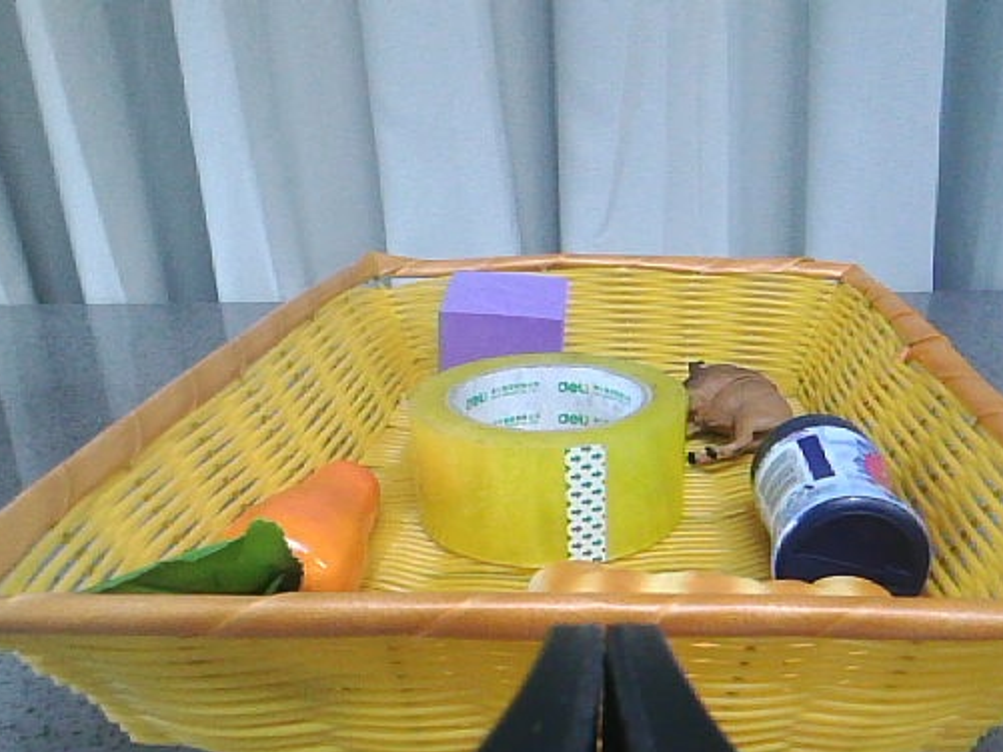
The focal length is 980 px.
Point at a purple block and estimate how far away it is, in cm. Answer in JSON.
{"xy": [495, 315], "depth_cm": 46.6}
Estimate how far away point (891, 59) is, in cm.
67.3
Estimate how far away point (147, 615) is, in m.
0.214
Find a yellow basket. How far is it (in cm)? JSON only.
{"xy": [389, 679], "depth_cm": 23.1}
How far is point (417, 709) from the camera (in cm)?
23.9
